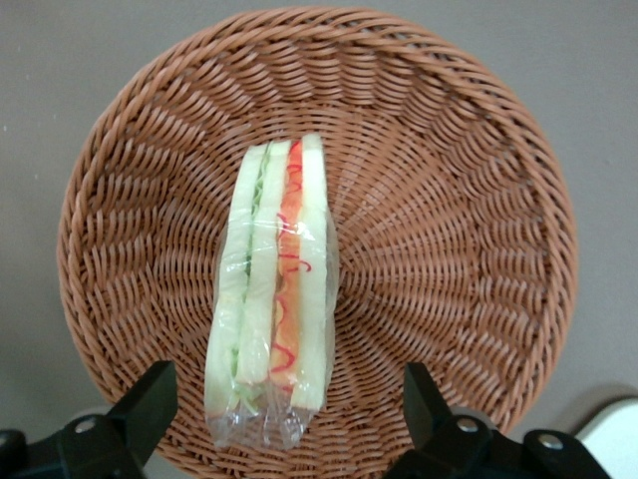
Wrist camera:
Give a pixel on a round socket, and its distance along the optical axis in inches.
I don't see any round socket in this image.

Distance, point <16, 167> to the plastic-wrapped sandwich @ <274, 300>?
It's about 9.1 inches.

